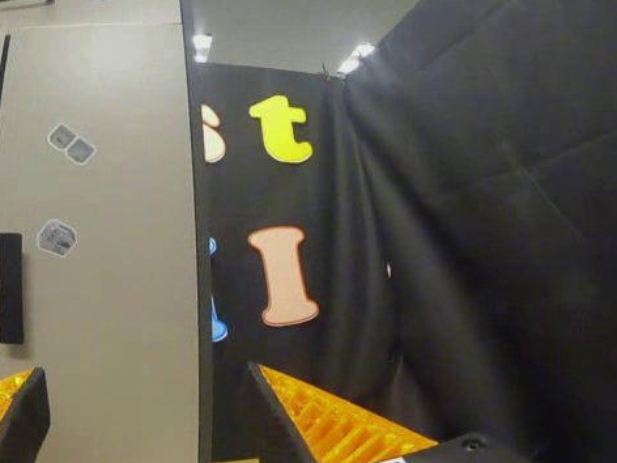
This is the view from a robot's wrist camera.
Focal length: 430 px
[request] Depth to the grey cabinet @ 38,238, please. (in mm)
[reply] 415 mm
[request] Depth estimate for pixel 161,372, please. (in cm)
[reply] 45.6 cm
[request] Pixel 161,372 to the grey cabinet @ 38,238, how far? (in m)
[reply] 0.237 m
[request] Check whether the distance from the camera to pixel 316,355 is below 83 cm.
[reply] no
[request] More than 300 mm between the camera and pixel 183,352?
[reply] yes
